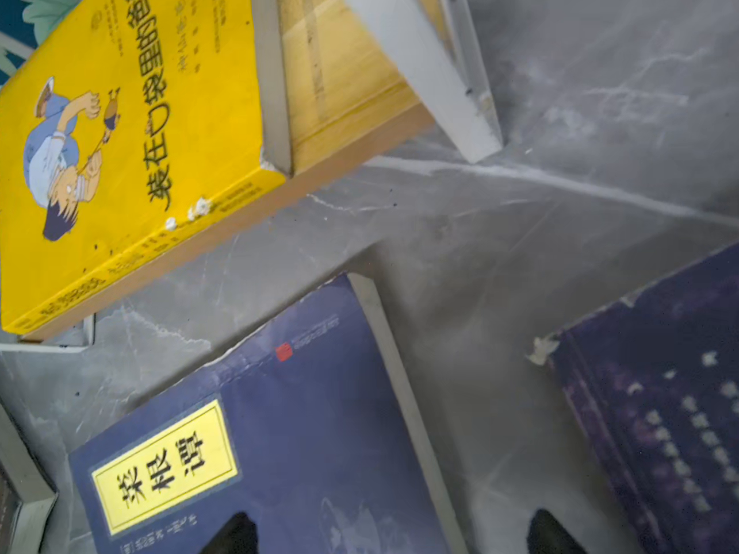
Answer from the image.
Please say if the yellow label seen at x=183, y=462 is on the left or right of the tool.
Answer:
Left
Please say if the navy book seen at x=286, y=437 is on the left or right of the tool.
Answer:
Left
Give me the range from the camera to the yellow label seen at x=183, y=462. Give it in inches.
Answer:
6.7 in
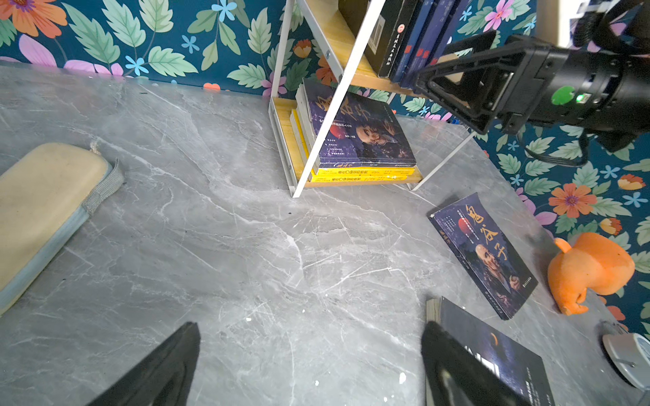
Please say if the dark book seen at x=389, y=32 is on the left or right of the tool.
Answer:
Right
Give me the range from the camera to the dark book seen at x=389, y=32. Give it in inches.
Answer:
8.2 in
